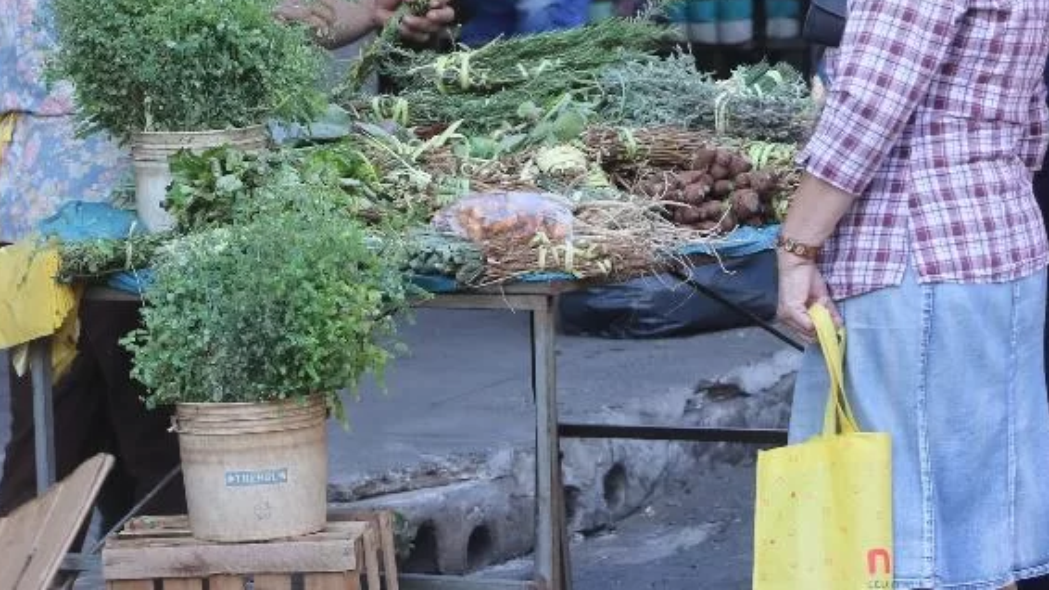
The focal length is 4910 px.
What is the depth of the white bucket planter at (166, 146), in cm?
772.1
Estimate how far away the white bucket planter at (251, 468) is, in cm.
728.3
